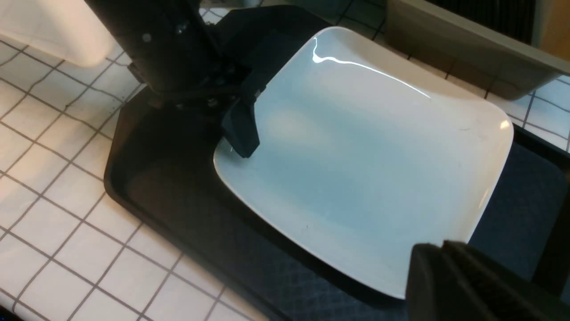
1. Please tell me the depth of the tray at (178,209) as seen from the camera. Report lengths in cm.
38.0 cm
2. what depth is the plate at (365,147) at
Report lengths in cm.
42.3 cm
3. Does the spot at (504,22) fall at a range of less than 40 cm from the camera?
Nope
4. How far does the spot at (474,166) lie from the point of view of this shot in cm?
42.2 cm
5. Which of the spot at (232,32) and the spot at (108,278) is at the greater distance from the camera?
The spot at (232,32)
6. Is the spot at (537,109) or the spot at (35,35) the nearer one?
The spot at (35,35)
